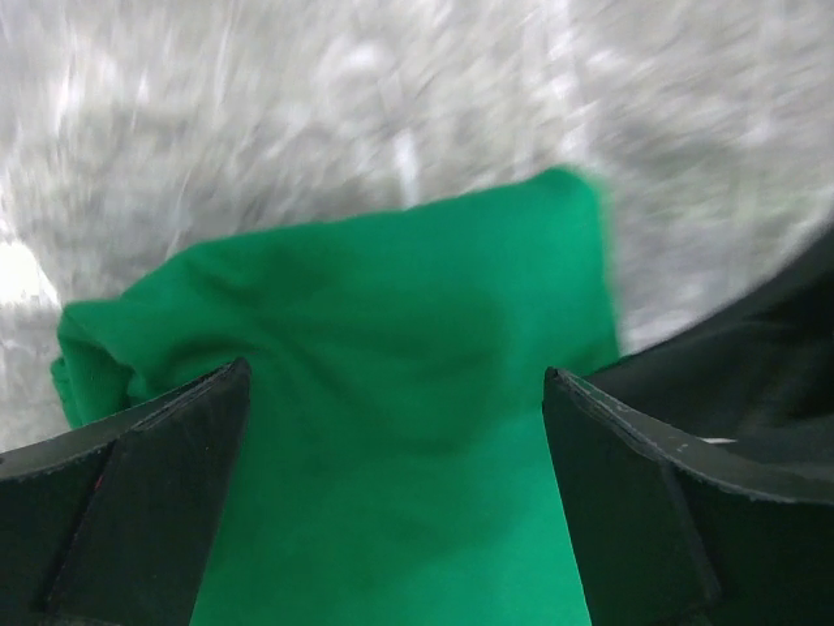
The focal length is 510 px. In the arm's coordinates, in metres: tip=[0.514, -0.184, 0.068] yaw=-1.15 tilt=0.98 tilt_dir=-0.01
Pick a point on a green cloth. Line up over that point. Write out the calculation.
Green cloth: pixel (395, 494)
Spot straight below the gripper: (352, 366)
Error right in the image ≈ 0.018 m
Error up in the image ≈ -0.048 m
Image right, in the arm's axes = (cos(yaw), sin(yaw)) = (cos(-1.15), sin(-1.15)) = (0.408, -0.913)
Image up, in the arm's axes = (-sin(yaw), cos(yaw)) = (0.913, 0.408)
Move = error right × image right + error up × image up = 0.018 × (0.408, -0.913) + (-0.048) × (0.913, 0.408) = (-0.036, -0.036) m
Goal = tip + move = (0.514, -0.184) + (-0.036, -0.036) = (0.478, -0.220) m
Length of the move = √((-0.036)² + (-0.036)²) = 0.051 m
Lined up already (within 0.02 m)? 0.051 ≥ 0.02, so no
